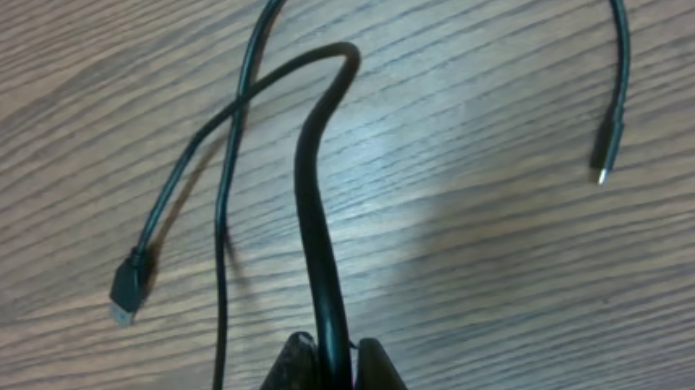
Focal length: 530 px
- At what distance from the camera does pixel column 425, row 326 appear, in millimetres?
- 265 mm
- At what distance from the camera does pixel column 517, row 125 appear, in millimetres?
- 250 mm
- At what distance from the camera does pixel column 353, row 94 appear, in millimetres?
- 260 mm
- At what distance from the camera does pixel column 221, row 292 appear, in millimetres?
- 278 mm
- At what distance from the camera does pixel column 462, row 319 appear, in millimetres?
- 262 mm
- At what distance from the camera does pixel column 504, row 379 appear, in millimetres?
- 262 mm
